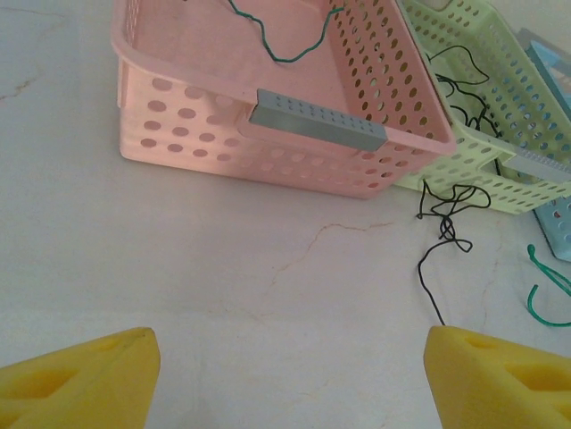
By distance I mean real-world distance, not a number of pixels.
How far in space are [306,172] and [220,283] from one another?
9.4 cm

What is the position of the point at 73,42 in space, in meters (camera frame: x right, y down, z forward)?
(-0.145, -0.117, 0.238)

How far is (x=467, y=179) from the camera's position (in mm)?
303

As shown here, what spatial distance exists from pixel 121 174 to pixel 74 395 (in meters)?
0.167

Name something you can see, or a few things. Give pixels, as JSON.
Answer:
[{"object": "dark green cable", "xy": [287, 61]}]

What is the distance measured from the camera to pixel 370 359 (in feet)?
0.720

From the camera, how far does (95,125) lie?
0.215 m

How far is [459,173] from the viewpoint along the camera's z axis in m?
0.293

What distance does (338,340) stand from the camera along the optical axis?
21.6 cm

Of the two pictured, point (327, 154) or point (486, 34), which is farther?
point (486, 34)

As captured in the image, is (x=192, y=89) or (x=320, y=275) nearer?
(x=192, y=89)

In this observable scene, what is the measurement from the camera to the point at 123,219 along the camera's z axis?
7.66 inches

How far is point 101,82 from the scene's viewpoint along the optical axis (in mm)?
232

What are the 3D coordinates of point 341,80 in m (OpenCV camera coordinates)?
(0.056, -0.134, 0.352)

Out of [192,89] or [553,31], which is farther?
[553,31]

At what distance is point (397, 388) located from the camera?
0.217 m

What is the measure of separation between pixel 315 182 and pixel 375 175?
4.3 cm

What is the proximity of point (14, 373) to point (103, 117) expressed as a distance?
7.39 inches
